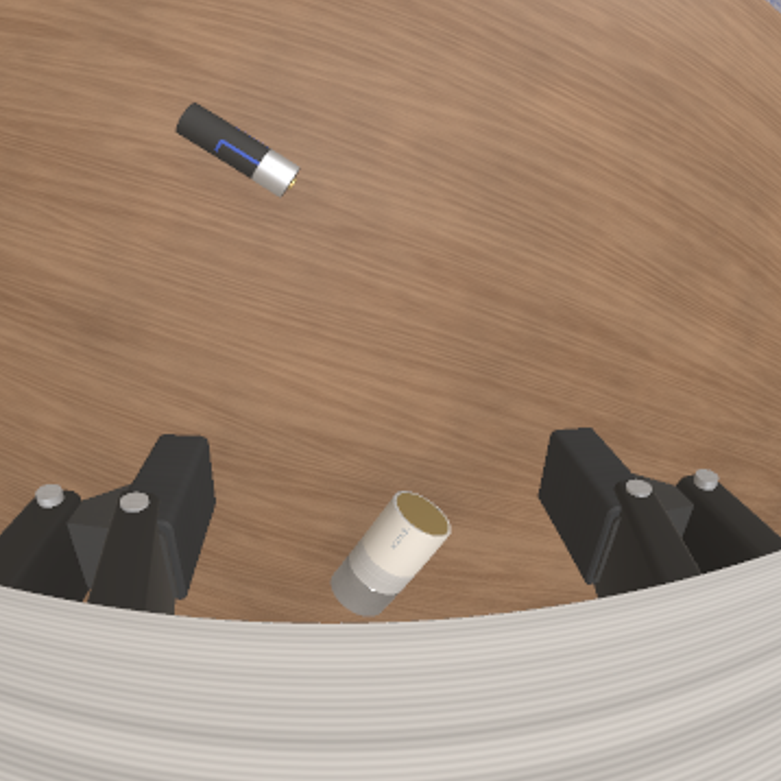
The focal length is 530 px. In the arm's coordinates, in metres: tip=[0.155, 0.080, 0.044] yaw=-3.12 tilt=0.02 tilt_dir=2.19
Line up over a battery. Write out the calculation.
Battery: pixel (236, 149)
Going straight down, the gripper lands at: (351, 299)
Offset right in the picture ~ -0.045 m
Offset up in the picture ~ 0.063 m
Picture right, in the arm's axes = (cos(yaw), sin(yaw)) = (cos(-3.12), sin(-3.12)) = (-1.000, -0.022)
Picture up, in the arm's axes = (-sin(yaw), cos(yaw)) = (0.022, -1.000)
Move = offset right * picture right + offset up * picture up = -0.045 * (-1.000, -0.022) + 0.063 * (0.022, -1.000) = (0.046, -0.062) m
Target = tip + move = (0.155, 0.080) + (0.046, -0.062) = (0.201, 0.018) m
Length of the move = sqrt(0.046**2 + (-0.062)**2) = 0.077 m
Lined up before moving (within 0.02 m)? 0.077 >= 0.02, so no
